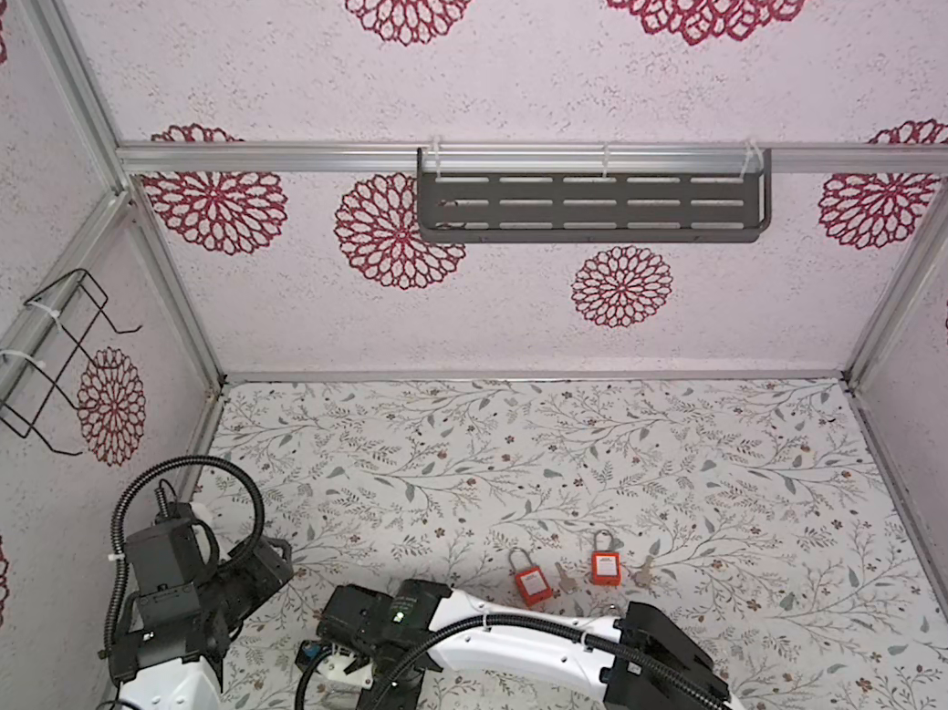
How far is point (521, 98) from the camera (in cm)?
89.7
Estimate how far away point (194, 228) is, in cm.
103.6
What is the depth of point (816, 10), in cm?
81.8
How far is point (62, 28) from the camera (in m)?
0.80
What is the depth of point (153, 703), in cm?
51.2
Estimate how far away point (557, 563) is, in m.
1.00
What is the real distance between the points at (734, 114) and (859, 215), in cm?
28.3
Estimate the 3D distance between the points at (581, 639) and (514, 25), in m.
0.72
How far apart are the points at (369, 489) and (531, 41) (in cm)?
67.0
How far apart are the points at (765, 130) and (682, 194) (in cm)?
13.9
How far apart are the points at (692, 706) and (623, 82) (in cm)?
75.5
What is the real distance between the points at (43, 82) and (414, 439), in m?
0.68
